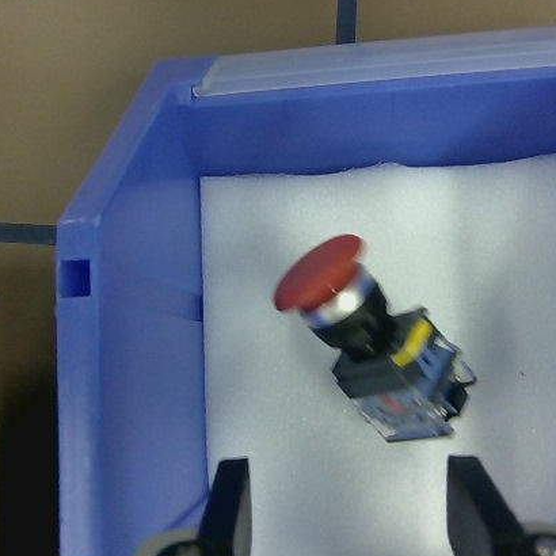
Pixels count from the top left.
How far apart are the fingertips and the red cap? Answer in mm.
87 millimeters
